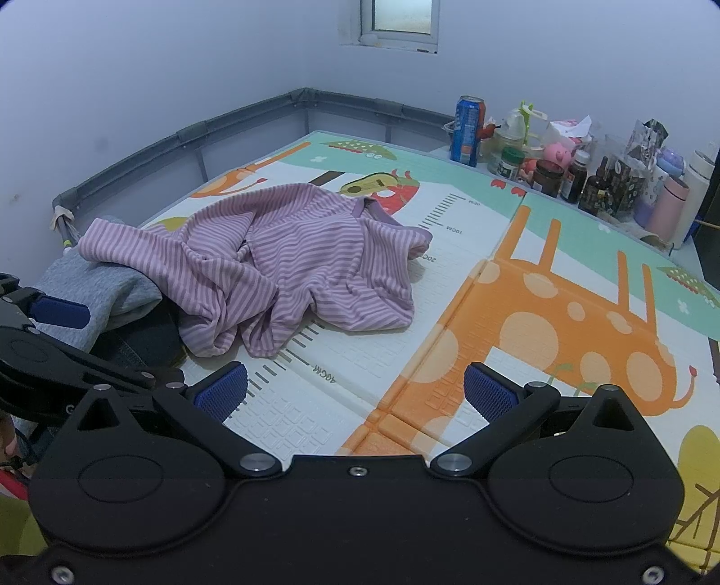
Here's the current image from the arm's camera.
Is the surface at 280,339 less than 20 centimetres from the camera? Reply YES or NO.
NO.
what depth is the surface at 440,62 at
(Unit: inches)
49.9 inches.
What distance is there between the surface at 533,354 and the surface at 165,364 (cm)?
40.2 centimetres.
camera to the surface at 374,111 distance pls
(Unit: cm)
159.2 centimetres.
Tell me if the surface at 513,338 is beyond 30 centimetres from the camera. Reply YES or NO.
YES.
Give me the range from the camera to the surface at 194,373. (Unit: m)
0.322 metres.
